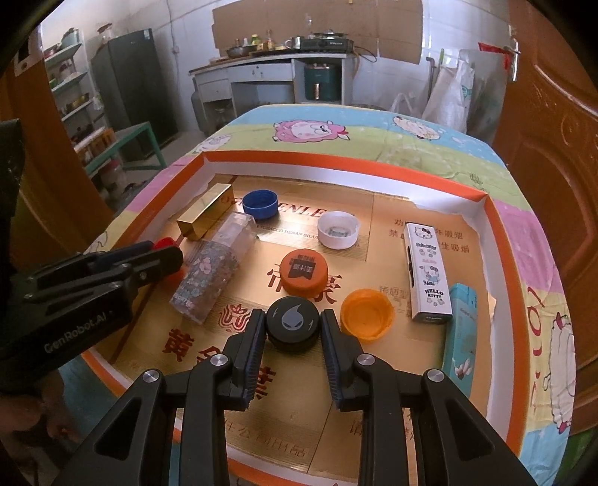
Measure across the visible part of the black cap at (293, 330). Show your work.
Real size ≈ 3.0 cm
Endpoints: (293, 295), (293, 351)
Size in the image = 351 − 295 = 56 px
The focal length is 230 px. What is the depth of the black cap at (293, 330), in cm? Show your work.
Depth = focal length × real size ÷ size in the image = 230 × 3.0 ÷ 56 = 12.3 cm
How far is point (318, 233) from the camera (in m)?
0.166
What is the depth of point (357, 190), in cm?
20.4
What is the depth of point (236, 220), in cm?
15.8
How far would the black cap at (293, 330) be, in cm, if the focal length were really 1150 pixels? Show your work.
Depth = focal length × real size ÷ size in the image = 1150 × 3.0 ÷ 56 = 61.6 cm
